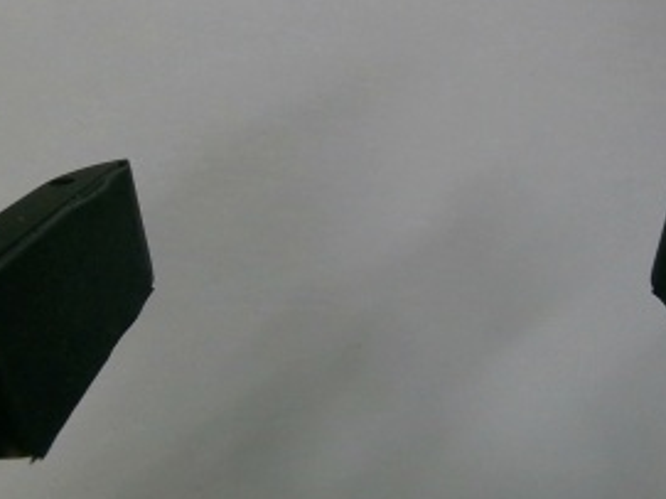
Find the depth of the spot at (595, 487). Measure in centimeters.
14.2 cm
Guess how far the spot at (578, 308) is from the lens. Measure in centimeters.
16.1 cm
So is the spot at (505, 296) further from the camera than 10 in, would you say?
nope
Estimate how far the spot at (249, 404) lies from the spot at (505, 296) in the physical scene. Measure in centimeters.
8.3 cm
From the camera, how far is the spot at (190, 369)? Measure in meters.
0.160 m
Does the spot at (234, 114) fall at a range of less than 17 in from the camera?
yep
